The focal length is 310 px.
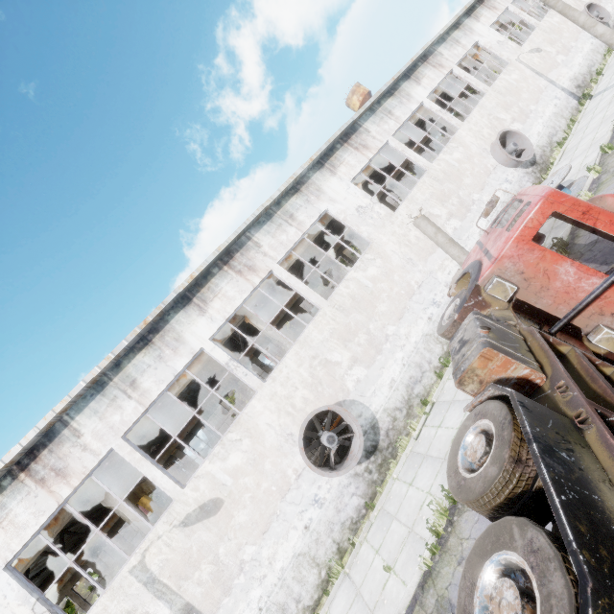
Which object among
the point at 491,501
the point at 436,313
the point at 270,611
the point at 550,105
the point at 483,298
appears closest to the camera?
the point at 491,501

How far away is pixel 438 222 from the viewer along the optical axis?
1485 cm

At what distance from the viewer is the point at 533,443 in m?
2.76

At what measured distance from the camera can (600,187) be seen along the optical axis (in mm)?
10977

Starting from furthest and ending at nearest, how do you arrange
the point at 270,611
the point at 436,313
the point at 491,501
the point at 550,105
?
the point at 550,105, the point at 436,313, the point at 270,611, the point at 491,501

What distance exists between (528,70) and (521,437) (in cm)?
2692

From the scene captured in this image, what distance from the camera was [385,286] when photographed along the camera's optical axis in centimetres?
1323

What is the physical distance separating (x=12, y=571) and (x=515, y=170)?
26077 mm

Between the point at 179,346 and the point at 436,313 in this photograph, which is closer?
the point at 179,346

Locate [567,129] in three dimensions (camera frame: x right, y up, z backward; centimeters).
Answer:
(1540, 1047, -1816)

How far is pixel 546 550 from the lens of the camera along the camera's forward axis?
7.23ft

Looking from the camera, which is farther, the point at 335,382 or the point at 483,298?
the point at 335,382

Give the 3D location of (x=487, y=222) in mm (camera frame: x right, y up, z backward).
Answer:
(9043, 4246, -15352)

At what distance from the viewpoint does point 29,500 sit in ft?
29.6

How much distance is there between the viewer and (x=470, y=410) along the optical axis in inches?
169

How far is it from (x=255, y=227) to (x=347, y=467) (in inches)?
387

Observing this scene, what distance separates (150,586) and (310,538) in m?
4.77

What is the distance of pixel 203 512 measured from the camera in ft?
31.5

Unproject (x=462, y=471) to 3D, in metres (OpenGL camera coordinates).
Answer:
(1.86, -1.97, -3.67)

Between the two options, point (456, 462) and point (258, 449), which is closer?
point (456, 462)

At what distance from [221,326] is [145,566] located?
7.50 metres

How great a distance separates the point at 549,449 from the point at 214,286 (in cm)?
1112

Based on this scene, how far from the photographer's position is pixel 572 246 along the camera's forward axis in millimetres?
10070
